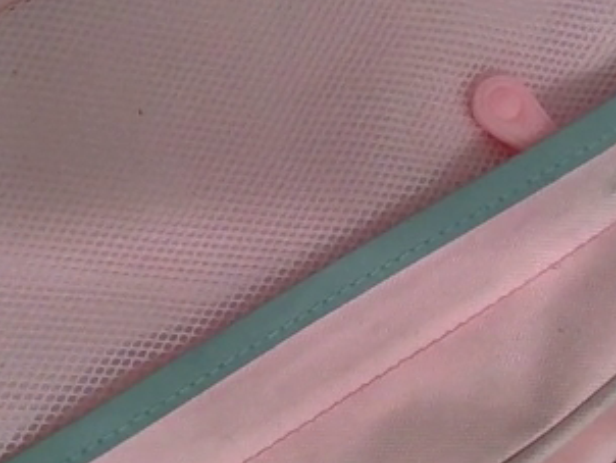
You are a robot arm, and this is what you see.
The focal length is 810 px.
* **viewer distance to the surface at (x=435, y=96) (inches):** 7
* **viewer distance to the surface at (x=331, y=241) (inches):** 7
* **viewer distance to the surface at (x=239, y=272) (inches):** 7
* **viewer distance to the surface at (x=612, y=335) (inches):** 8
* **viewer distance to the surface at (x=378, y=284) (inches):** 7
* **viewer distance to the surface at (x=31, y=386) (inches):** 6
